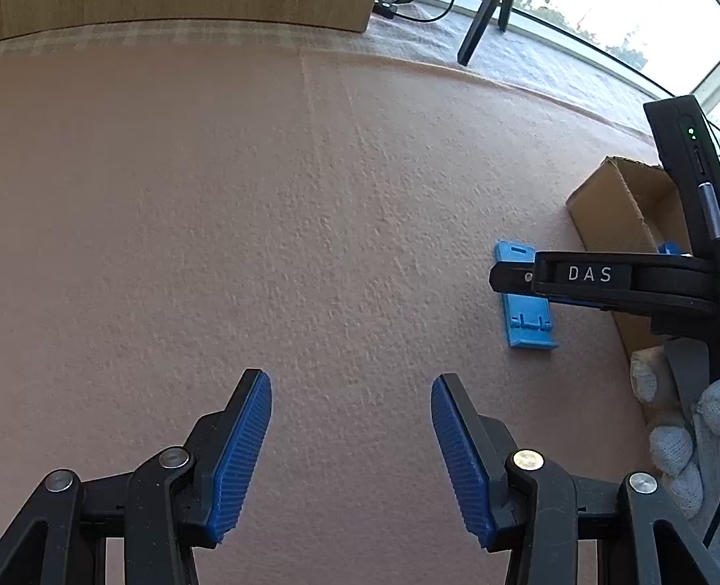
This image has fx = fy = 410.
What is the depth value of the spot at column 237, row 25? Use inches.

12.0 inches

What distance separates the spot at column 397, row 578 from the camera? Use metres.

0.160 metres

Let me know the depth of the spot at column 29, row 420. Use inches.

5.4 inches

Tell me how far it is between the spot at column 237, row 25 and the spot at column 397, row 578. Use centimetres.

42.9 centimetres

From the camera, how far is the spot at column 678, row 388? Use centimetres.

13.9 centimetres

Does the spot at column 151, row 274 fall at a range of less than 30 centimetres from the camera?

yes

